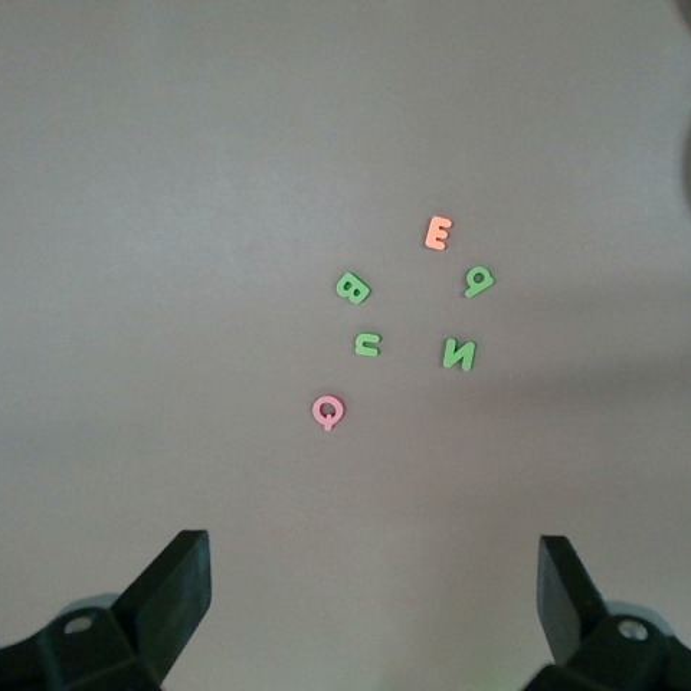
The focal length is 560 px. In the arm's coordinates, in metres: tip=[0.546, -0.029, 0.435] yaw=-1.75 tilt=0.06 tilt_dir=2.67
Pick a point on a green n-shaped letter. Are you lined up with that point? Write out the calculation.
Green n-shaped letter: pixel (455, 353)
Going straight down, the gripper lands at: (408, 350)
Error right in the picture ~ 0.051 m
Error up in the picture ~ -0.004 m
Picture right, in the arm's axes = (cos(yaw), sin(yaw)) = (cos(-1.75), sin(-1.75)) = (-0.178, -0.984)
Picture up, in the arm's axes = (-sin(yaw), cos(yaw)) = (0.984, -0.178)
Move = error right * picture right + error up * picture up = 0.051 * (-0.178, -0.984) + (-0.004) * (0.984, -0.178) = (-0.013, -0.049) m
Target = tip + move = (0.546, -0.029) + (-0.013, -0.049) = (0.533, -0.078) m
Length of the move = sqrt((-0.013)**2 + (-0.049)**2) = 0.051 m
Lined up (within 0.02 m)? 0.051 >= 0.02, so no
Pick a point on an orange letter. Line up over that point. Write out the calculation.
Orange letter: pixel (439, 223)
Going straight down, the gripper lands at: (408, 350)
Error right in the picture ~ 0.035 m
Error up in the picture ~ 0.131 m
Picture right, in the arm's axes = (cos(yaw), sin(yaw)) = (cos(-1.75), sin(-1.75)) = (-0.178, -0.984)
Picture up, in the arm's axes = (-sin(yaw), cos(yaw)) = (0.984, -0.178)
Move = error right * picture right + error up * picture up = 0.035 * (-0.178, -0.984) + 0.131 * (0.984, -0.178) = (0.123, -0.058) m
Target = tip + move = (0.546, -0.029) + (0.123, -0.058) = (0.669, -0.087) m
Length of the move = sqrt(0.123**2 + (-0.058)**2) = 0.136 m
Lined up before moving (within 0.02 m)? 0.136 >= 0.02, so no
